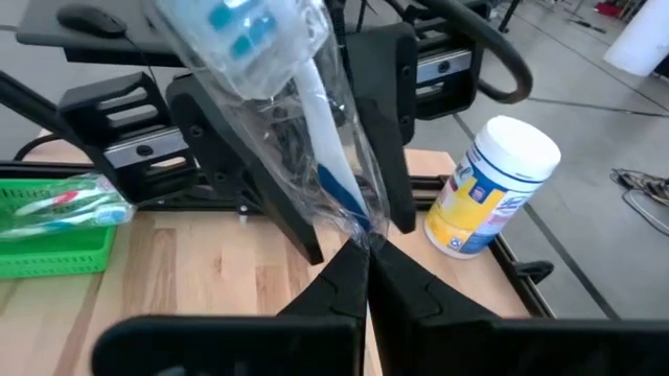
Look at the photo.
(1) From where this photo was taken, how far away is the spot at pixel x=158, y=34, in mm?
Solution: 717 millimeters
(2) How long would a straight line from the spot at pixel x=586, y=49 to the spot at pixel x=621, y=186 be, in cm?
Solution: 384.2 centimeters
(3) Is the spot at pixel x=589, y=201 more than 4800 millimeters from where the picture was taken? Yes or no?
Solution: no
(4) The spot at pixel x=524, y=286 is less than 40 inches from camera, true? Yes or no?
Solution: yes
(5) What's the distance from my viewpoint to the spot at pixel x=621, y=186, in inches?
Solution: 107.6 inches
